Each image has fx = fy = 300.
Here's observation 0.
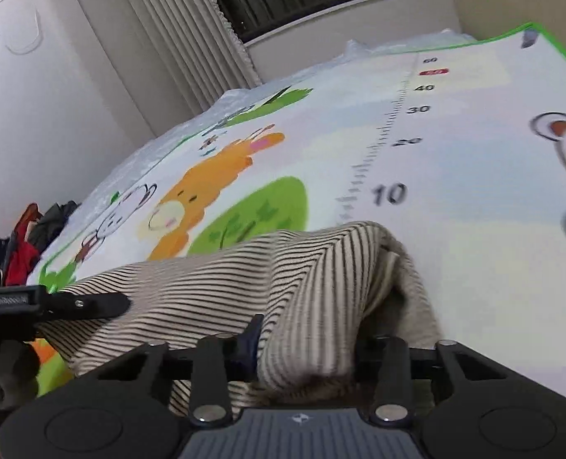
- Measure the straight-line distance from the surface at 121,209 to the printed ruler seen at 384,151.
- I'd say 59.9 cm.
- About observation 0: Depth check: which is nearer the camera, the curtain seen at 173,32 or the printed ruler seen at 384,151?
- The printed ruler is nearer the lens.
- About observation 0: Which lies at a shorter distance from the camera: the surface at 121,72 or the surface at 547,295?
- It's the surface at 547,295.
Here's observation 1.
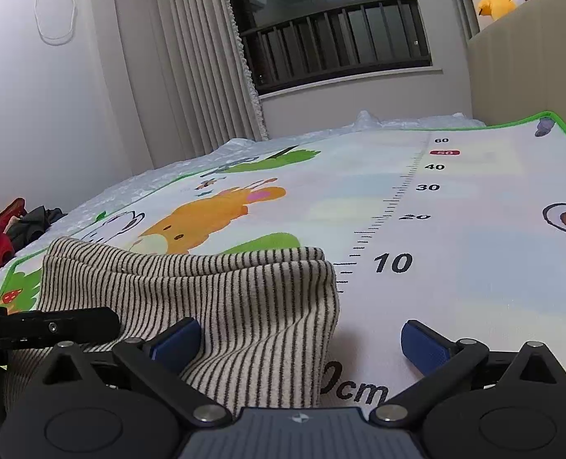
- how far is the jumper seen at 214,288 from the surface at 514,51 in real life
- Roughly 79.7 cm.
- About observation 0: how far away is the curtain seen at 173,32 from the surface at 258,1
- About 68.1 cm, straight-line.
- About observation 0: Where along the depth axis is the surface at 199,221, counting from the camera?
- Its depth is about 37.0 cm.
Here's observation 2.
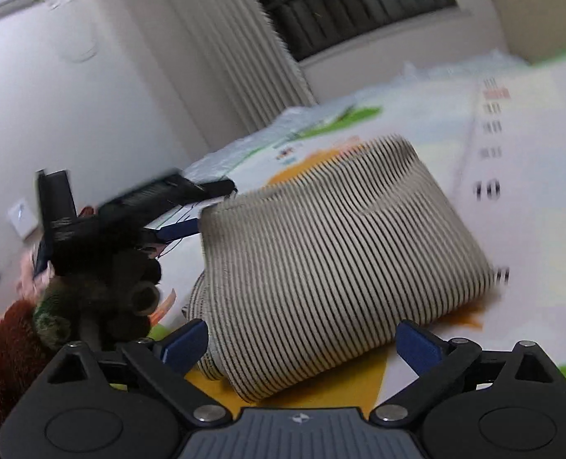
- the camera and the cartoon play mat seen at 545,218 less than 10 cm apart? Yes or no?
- No
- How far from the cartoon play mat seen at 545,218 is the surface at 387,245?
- Best guess: 15.3 cm.
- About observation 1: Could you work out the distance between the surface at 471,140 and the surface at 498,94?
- I'd say 33.0 cm.
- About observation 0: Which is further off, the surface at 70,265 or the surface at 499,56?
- I think the surface at 70,265.
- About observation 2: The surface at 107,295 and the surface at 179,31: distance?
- About 265.7 cm, straight-line.
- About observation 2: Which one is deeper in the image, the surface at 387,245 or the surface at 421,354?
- I think the surface at 387,245.
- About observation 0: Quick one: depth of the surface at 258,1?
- I'd say 183.8 cm.
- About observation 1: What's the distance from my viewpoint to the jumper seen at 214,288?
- It's roughly 13.3 cm from the lens.
